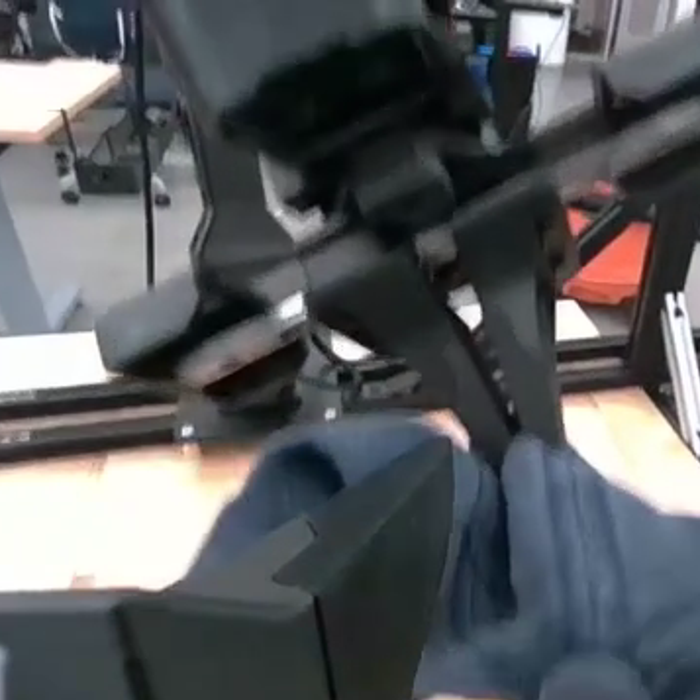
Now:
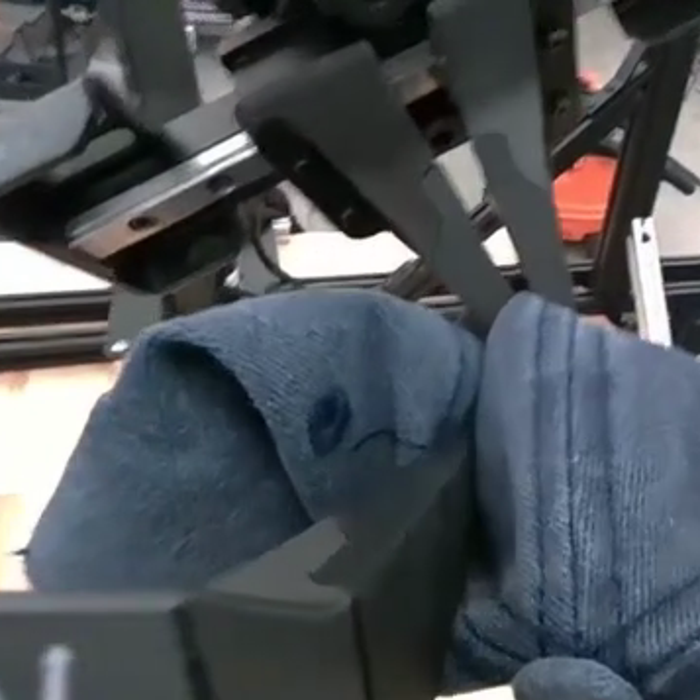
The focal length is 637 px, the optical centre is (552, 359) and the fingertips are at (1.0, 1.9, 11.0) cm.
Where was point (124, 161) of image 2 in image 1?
[219, 319]
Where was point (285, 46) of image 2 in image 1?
[343, 237]
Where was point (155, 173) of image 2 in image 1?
[236, 318]
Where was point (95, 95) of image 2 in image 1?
[202, 285]
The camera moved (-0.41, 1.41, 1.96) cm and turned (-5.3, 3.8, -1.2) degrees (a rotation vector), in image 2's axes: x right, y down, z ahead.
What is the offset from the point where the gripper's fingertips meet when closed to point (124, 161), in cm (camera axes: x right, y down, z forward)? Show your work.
Match in image 1: (219, 319)
Lens distortion: small
Without the rotation = (219, 319) rotated by (5.3, -3.8, 1.2) degrees = (161, 249)
Disparity in y = 249 − 161 = 88 px
Pixels from centre = 249 − 359 = -110 px
Depth = (focal length × move down − pixels from centre × move ahead) ÷ disparity = (637 × 1.41 − (-110) × 1.96) ÷ 88 = (898.17 − (-215.6)) ÷ 88 = 1113.77 ÷ 88 = 12.7 cm
Right of the camera ≈ -8.7 cm
Down from the camera ≈ -4.0 cm
From the fingertips = (right, down, depth) − fingertips = (-8.7, -4.0, 12.7) − (1.0, 1.9, 11.0) = (-9.7, -5.9, 1.7) cm
If I closed now, would that point be between the fingertips? no
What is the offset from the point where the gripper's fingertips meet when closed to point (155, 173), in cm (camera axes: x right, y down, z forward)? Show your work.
Match in image 1: (236, 318)
Lens distortion: small
Without the rotation = (236, 318) rotated by (5.3, -3.8, 1.2) degrees = (179, 248)
Disparity in y = 248 − 173 = 75 px
Pixels from centre = 248 − 359 = -111 px
Depth = (focal length × move down − pixels from centre × move ahead) ÷ disparity = (637 × 1.41 − (-111) × 1.96) ÷ 75 = (898.17 − (-217.56)) ÷ 75 = 1115.73 ÷ 75 = 14.9 cm
Right of the camera = (x − centre x) × depth ÷ focal length = (155 − 552) × 14.9 ÷ 637 = -9.3 cm
Down from the camera = (y − centre y) × depth ÷ focal length = (173 − 359) × 14.9 ÷ 637 = -4.4 cm
From the fingertips = (right, down, depth) − fingertips = (-9.3, -4.4, 14.9) − (1.0, 1.9, 11.0) = (-10.3, -6.3, 3.9) cm
If I closed now, would that point be between the fingertips? no
